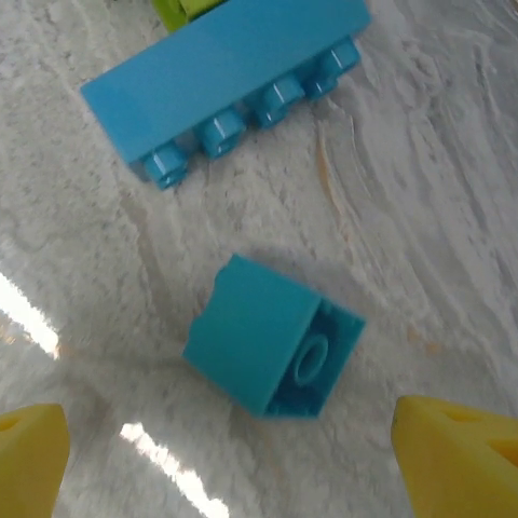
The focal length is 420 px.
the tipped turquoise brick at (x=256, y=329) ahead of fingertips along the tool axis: 1.5 centimetres
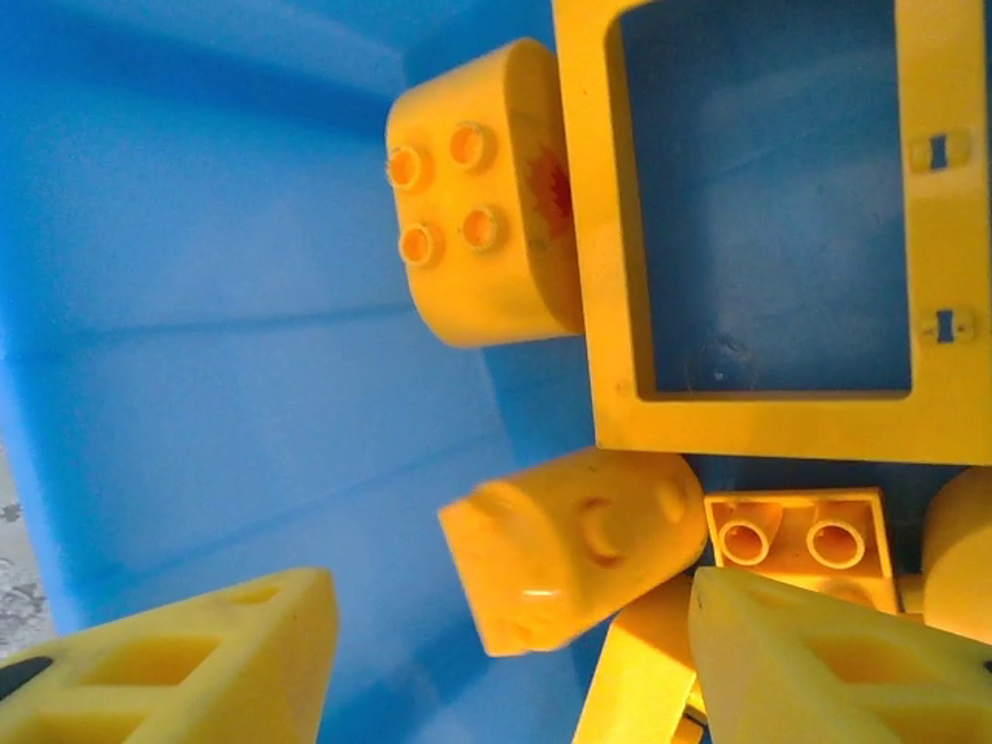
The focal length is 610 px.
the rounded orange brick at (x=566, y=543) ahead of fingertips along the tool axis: 1.7 centimetres
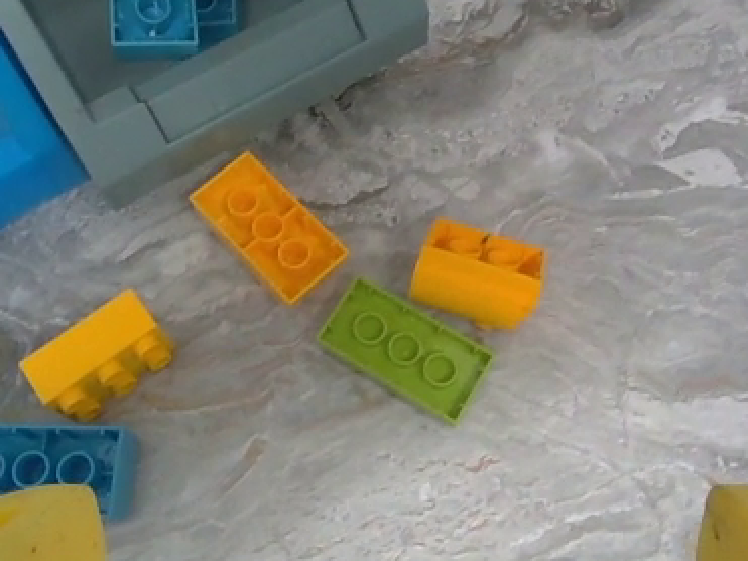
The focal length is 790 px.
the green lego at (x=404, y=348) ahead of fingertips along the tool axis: 19.4 centimetres
